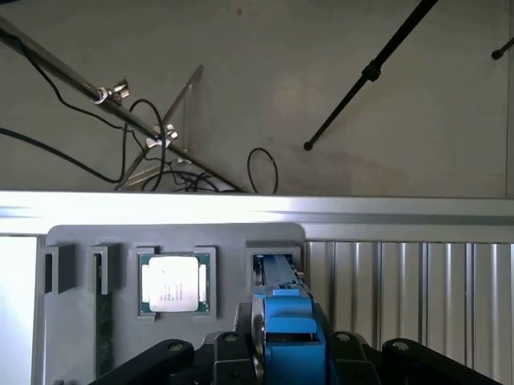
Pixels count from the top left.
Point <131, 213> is 0 mm above the table.
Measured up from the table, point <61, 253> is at 22 mm.
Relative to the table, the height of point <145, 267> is 18 mm.
